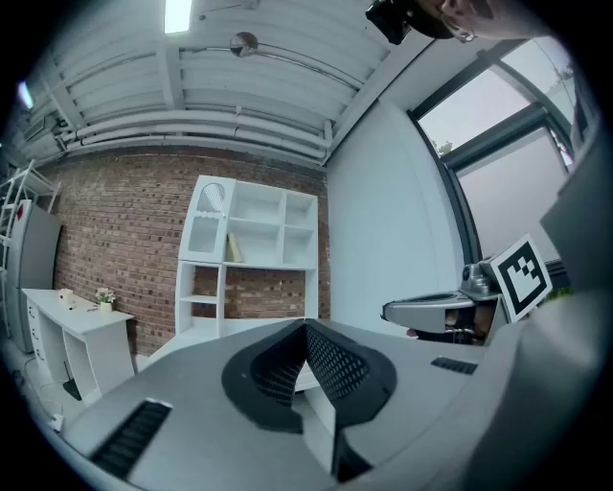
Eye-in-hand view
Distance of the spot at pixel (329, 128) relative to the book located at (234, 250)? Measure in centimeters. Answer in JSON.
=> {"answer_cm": 161.2}
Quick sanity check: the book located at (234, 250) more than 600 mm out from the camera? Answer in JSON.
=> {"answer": true}
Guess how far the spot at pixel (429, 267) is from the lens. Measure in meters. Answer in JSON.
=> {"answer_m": 0.645}
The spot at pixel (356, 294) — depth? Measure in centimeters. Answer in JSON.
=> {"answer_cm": 114.1}
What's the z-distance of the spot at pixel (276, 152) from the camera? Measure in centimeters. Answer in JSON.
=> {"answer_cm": 152.2}
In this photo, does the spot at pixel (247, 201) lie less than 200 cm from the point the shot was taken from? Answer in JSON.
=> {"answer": true}
